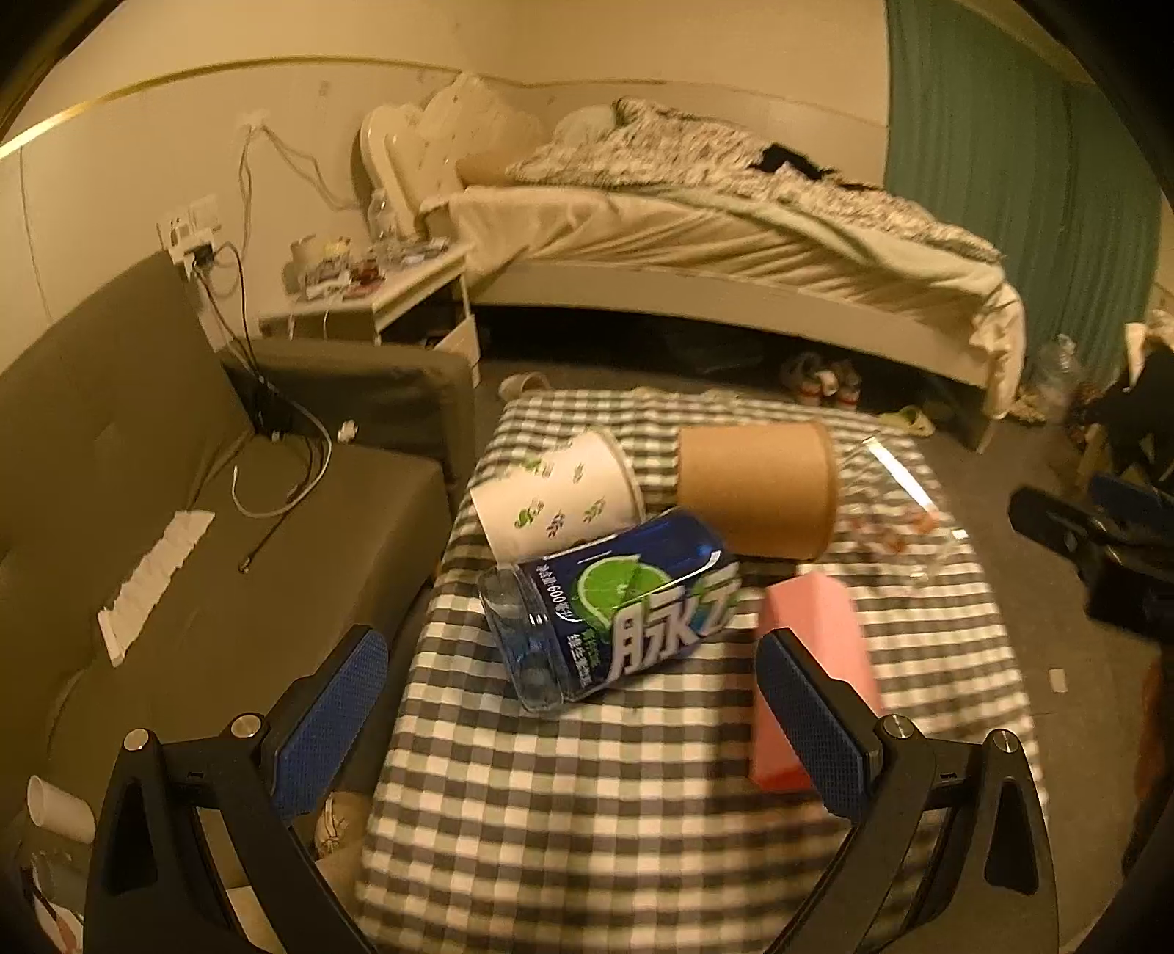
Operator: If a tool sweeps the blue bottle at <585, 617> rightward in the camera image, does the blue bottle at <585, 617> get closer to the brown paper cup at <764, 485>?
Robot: Yes.
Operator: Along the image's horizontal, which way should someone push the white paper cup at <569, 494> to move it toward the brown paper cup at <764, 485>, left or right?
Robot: Right.
